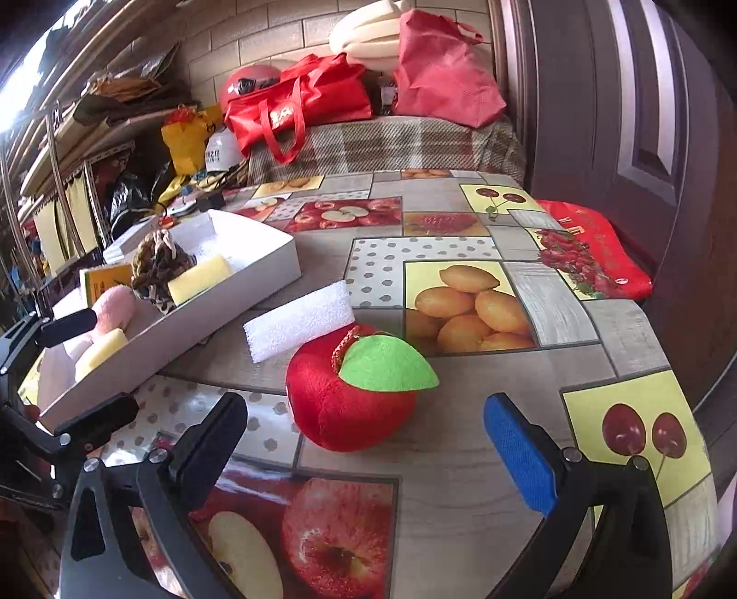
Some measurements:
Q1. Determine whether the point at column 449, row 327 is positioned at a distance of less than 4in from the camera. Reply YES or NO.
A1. NO.

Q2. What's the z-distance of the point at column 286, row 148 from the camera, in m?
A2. Around 0.637m.

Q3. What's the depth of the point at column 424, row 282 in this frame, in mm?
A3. Around 249mm.

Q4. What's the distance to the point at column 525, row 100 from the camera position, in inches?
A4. Around 19.0in.

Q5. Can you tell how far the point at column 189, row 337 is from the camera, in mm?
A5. Around 197mm.

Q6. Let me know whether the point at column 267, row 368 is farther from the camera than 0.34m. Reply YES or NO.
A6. NO.

